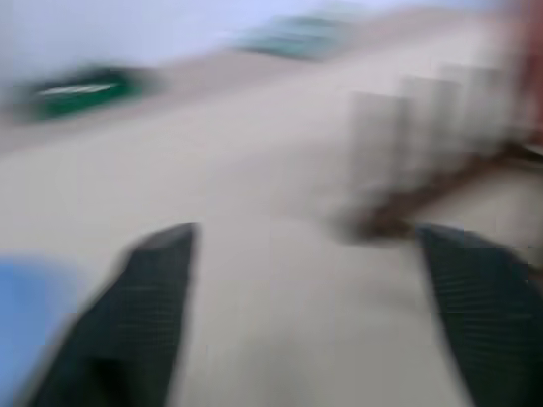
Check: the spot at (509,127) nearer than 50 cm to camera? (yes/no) Yes
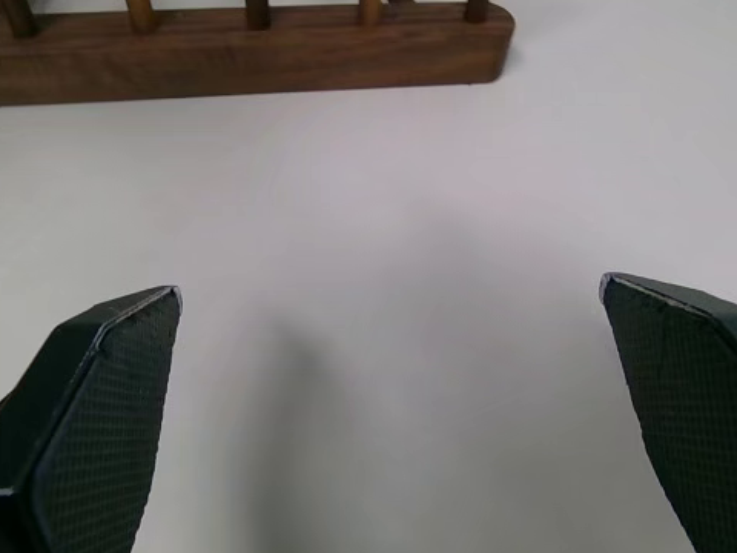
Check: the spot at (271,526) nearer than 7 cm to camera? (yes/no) No
